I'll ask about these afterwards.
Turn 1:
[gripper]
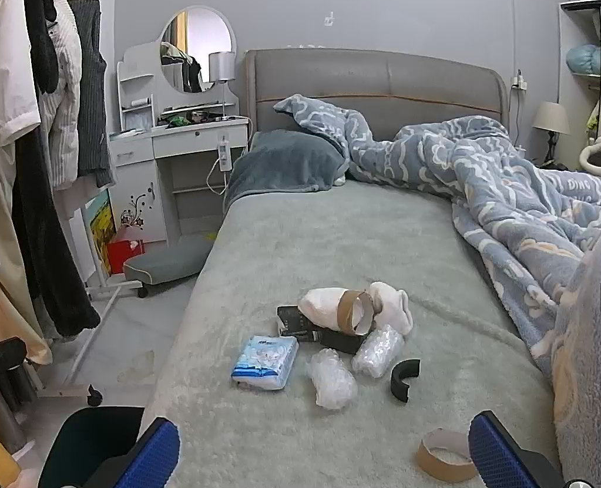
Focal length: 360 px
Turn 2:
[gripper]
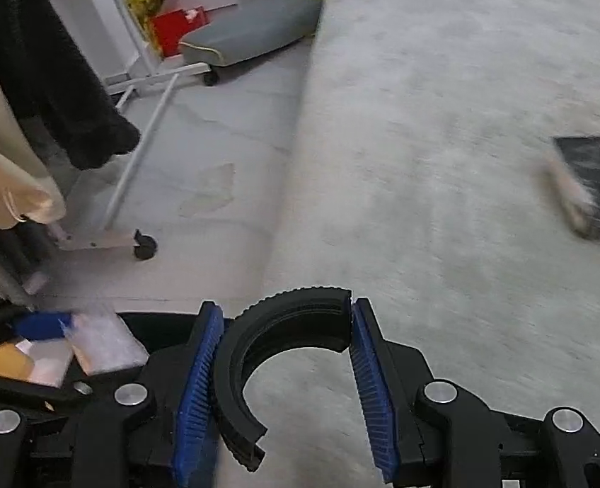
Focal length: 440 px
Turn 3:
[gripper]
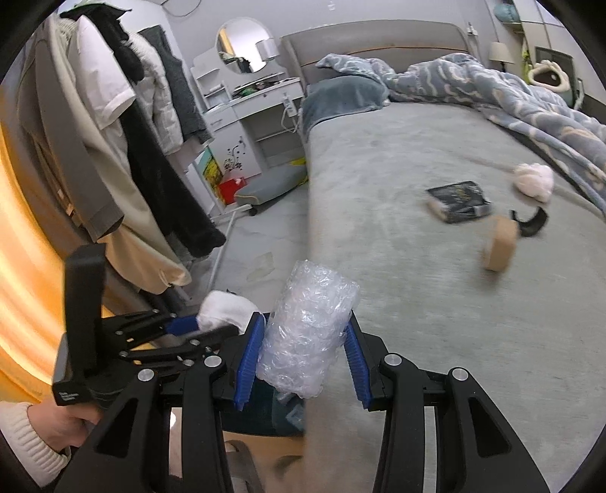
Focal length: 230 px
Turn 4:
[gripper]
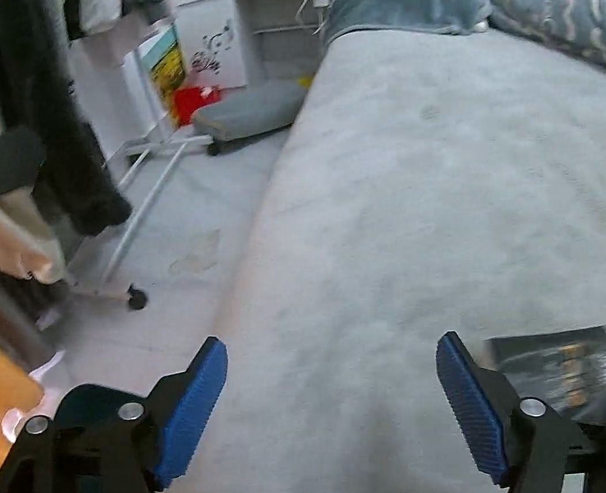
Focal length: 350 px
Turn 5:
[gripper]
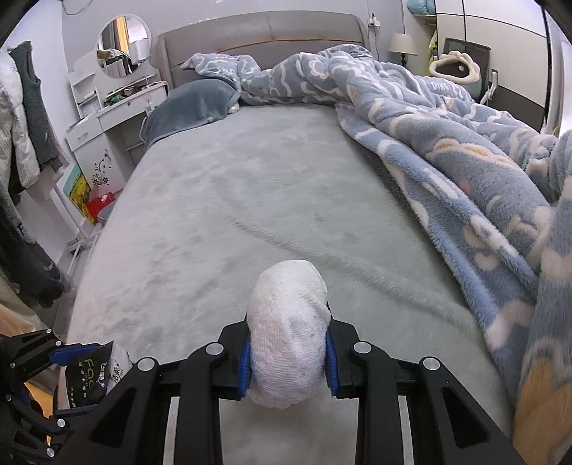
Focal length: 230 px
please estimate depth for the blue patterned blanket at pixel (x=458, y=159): Relative to the camera, the blue patterned blanket at pixel (x=458, y=159) sits at a depth of 198 mm.
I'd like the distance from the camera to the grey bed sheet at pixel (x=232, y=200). The range from the camera to the grey bed sheet at pixel (x=232, y=200) is 315 mm.
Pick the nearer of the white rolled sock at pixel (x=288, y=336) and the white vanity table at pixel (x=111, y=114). Between the white rolled sock at pixel (x=288, y=336) and the white vanity table at pixel (x=111, y=114), the lens is nearest to the white rolled sock.
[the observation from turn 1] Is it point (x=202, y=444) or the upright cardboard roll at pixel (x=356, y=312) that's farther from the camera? Seen from the camera, of point (x=202, y=444) and the upright cardboard roll at pixel (x=356, y=312) the further one is the upright cardboard roll at pixel (x=356, y=312).
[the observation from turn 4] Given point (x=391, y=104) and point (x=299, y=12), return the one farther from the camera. Depth comparison of point (x=391, y=104) and point (x=299, y=12): the farther is point (x=299, y=12).
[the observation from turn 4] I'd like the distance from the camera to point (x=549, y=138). Measured from the camera, point (x=549, y=138) is 288 mm away.
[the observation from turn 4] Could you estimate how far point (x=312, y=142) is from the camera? The distance from the camera to point (x=312, y=142) comes out to 338 mm.
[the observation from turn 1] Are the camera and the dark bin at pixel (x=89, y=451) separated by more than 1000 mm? no
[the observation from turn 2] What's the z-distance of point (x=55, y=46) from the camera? Relative to the camera, point (x=55, y=46) sits at a depth of 461 mm.
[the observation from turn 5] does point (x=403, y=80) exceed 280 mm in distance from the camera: yes
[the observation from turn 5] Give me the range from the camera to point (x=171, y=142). Point (x=171, y=142) has a depth from the camera of 632 mm.
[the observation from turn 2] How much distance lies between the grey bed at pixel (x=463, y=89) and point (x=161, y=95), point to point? The direct distance between the grey bed at pixel (x=463, y=89) and point (x=161, y=95) works out to 1173 mm.
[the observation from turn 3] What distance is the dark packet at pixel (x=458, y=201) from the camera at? Seen from the camera, the dark packet at pixel (x=458, y=201) lies at a depth of 213 mm.
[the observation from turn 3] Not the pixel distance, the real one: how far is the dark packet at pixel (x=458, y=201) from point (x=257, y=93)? Measured in 3D, the distance from the dark packet at pixel (x=458, y=201) to point (x=257, y=93) is 1548 mm.
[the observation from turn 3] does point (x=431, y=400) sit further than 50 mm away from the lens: yes
